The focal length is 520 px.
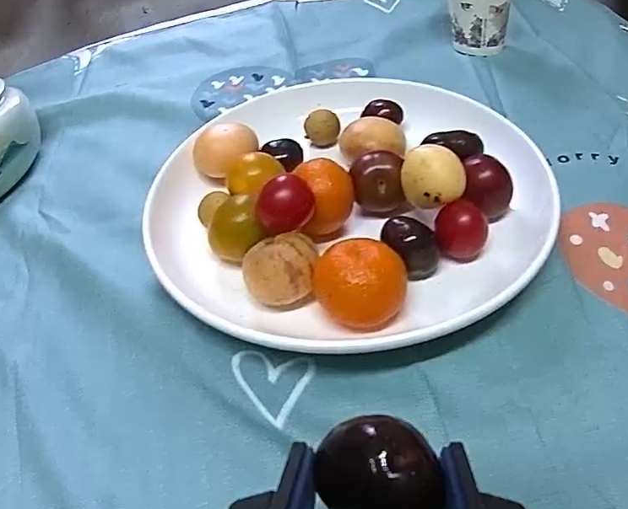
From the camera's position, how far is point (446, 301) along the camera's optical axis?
10.63 inches

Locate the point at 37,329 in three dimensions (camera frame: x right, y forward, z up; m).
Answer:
(-0.179, 0.298, -0.042)

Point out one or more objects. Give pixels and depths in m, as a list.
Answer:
- white plate (190,262): 0.303 m
- red plum (462,230): 0.277 m
- dark plum (377,494): 0.101 m
- paper cup (479,11): 0.443 m

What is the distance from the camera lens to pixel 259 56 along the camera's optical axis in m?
0.498

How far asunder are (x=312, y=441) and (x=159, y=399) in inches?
3.42

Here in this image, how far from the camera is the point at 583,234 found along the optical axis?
0.305m

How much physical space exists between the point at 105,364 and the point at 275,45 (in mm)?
369

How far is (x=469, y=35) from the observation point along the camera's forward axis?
466 millimetres

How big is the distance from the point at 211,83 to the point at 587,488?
0.447 m

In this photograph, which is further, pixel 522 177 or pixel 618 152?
pixel 618 152

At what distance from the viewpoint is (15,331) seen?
0.299 m

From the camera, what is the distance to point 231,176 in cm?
32.3

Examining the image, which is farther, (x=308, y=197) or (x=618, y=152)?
(x=618, y=152)

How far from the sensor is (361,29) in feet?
1.707

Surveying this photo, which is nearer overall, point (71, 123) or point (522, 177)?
point (522, 177)

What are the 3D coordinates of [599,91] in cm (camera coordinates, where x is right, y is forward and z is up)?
(25.9, 41.5, 16.2)

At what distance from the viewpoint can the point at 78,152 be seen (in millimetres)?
429

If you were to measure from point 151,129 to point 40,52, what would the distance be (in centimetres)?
78.4
